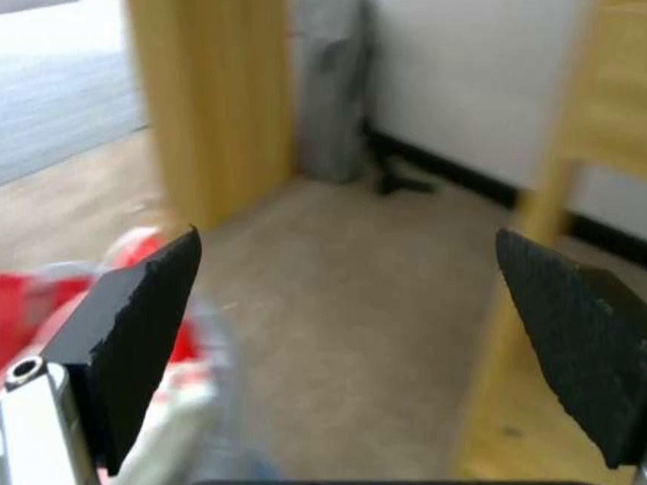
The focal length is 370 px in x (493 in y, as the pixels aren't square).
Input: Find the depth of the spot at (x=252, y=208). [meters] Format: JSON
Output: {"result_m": 0.964}
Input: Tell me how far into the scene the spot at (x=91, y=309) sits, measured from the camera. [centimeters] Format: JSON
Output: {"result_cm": 8.2}
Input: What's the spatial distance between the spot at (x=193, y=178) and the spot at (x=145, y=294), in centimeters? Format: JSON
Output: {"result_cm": 78.2}
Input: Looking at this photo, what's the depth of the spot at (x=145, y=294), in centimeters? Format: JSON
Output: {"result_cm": 8.8}
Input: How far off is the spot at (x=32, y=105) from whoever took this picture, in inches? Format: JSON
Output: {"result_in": 57.1}
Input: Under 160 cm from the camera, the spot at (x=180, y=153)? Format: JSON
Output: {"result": true}
